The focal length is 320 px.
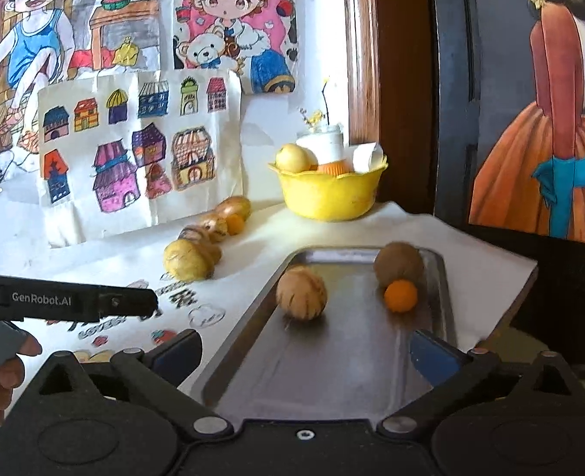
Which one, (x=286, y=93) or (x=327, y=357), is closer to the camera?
(x=327, y=357)

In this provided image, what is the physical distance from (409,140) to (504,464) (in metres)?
0.710

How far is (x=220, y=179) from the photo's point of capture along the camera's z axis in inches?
22.58

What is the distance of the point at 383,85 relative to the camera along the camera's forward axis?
1.862 ft

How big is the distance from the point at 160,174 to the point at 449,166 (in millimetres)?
653

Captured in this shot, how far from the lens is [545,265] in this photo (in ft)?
2.295

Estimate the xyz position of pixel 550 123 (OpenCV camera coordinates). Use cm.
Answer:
(62.3, -29.3, 56.6)

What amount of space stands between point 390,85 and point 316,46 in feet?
0.589

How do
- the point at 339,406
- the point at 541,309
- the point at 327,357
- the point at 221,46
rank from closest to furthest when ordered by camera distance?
the point at 339,406 → the point at 327,357 → the point at 221,46 → the point at 541,309

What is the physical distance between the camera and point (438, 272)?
0.337 metres

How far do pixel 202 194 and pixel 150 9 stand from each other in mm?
348

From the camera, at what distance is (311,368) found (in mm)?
258

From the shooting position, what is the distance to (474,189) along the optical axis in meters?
0.719

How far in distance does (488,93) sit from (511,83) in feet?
0.233

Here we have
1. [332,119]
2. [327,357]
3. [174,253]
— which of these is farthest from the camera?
[332,119]

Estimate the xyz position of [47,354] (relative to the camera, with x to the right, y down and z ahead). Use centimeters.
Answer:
(-27.8, 12.5, 26.8)

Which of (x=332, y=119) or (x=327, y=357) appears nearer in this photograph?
(x=327, y=357)

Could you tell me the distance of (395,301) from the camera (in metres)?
0.304

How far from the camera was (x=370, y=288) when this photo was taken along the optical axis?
361 millimetres

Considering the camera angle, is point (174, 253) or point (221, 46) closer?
point (174, 253)

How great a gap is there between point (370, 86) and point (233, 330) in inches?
20.08

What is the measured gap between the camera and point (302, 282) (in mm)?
308

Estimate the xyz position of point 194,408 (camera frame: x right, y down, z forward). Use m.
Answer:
(-0.021, 0.036, 0.060)
